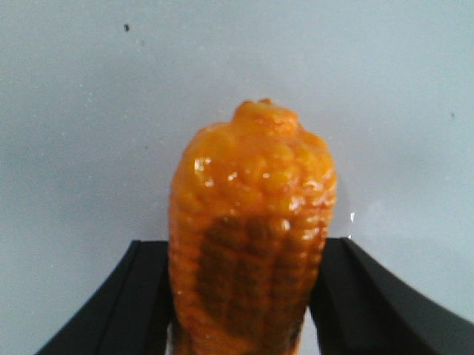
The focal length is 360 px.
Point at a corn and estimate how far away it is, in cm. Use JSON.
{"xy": [252, 200], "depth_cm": 8.1}
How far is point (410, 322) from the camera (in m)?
0.072
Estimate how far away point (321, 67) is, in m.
0.117
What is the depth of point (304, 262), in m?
0.089
